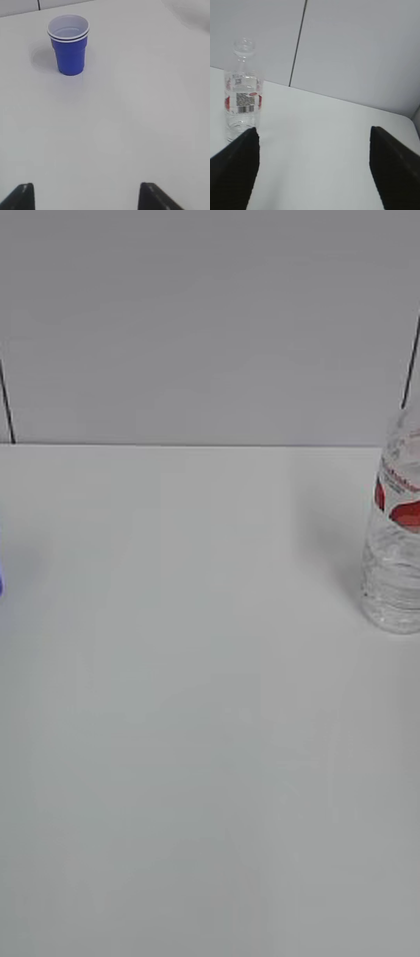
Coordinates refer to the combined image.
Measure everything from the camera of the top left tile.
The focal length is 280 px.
Width-wise, the cup near 68,45 comes in at 2.3 inches.
The cup near 68,45 has a depth from the camera of 18.5 inches.
Based on the photo, the length of the cup near 68,45 is estimated at 4.2 inches.
